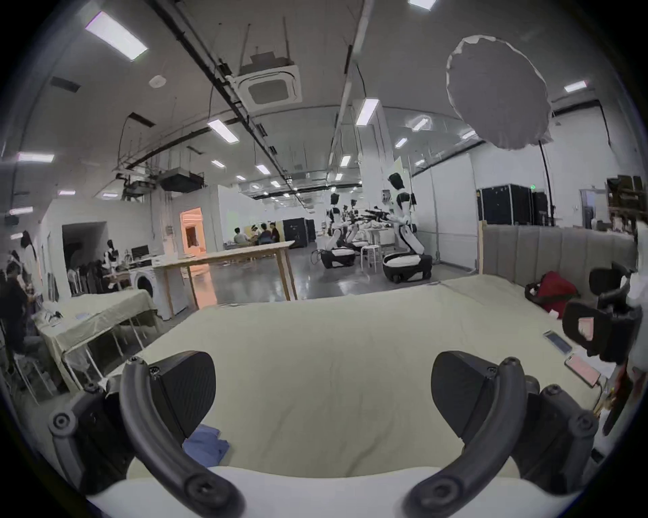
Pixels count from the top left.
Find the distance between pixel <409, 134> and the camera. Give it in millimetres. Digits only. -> 6151
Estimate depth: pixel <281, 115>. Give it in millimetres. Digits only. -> 5269
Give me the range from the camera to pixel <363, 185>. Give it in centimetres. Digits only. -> 584.7
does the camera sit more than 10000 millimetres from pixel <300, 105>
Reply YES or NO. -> NO.
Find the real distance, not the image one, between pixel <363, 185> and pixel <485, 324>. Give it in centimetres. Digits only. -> 596.6
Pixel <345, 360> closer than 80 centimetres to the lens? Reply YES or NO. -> YES.
